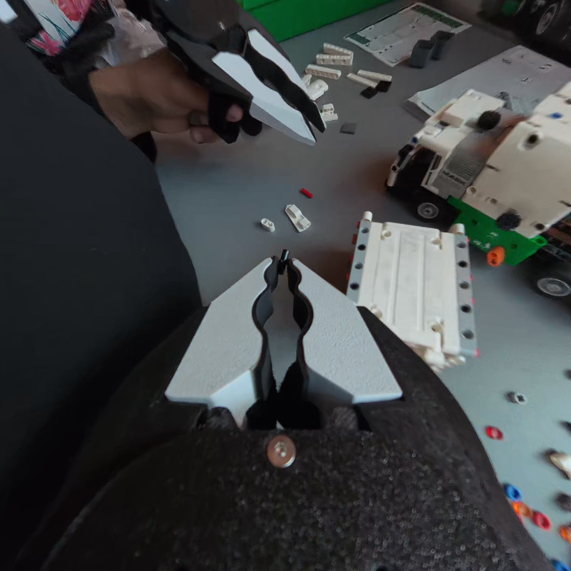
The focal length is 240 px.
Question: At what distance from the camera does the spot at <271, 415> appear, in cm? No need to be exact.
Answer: Close to 19 centimetres.

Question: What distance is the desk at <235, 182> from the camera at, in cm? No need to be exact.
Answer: 29 centimetres.

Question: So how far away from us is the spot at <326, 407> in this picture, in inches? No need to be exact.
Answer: 3 inches or so.

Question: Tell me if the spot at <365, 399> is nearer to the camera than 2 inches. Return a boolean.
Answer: false

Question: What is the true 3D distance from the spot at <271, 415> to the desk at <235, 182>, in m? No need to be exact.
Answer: Around 0.25 metres, point to point.

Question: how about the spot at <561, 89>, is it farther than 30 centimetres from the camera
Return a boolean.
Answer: false

